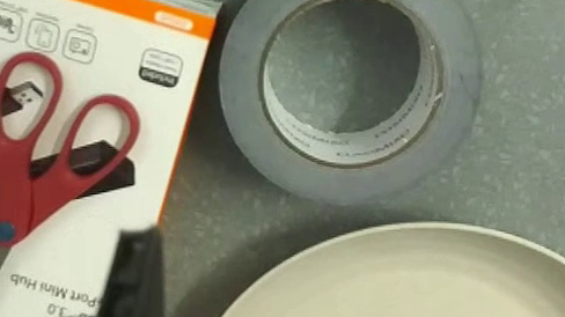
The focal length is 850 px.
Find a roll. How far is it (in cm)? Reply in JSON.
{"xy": [340, 167], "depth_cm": 39.9}
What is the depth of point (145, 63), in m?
0.396
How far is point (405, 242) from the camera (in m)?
0.441
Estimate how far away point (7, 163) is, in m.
0.408
